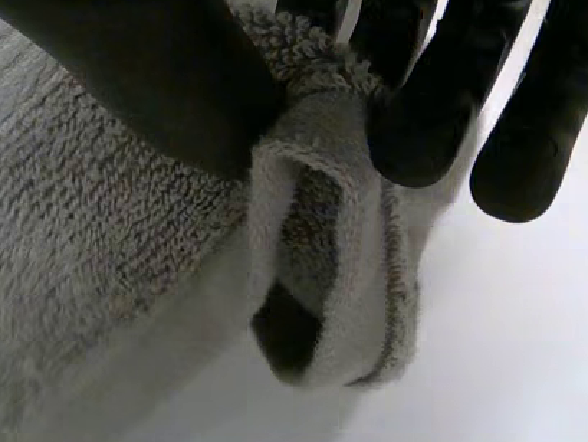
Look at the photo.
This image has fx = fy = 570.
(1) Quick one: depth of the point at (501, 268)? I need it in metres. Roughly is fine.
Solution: 0.29 metres
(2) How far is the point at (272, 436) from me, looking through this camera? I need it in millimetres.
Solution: 199 millimetres
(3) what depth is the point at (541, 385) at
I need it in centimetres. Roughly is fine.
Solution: 26 centimetres
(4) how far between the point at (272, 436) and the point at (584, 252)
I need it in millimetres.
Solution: 235 millimetres
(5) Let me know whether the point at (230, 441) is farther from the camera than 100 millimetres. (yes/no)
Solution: yes
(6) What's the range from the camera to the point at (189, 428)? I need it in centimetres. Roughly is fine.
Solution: 19 centimetres
